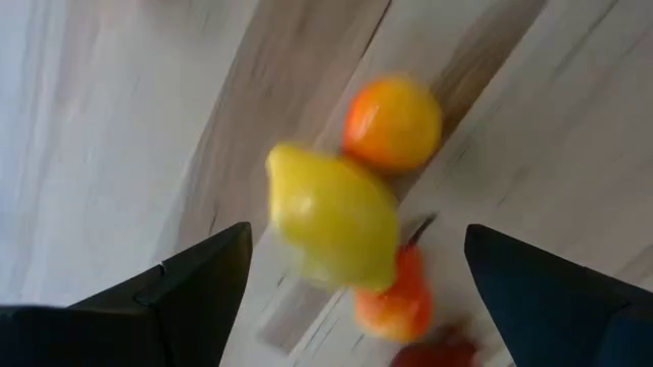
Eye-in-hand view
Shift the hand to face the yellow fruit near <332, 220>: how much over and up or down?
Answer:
0.4 in left; 0.3 in up
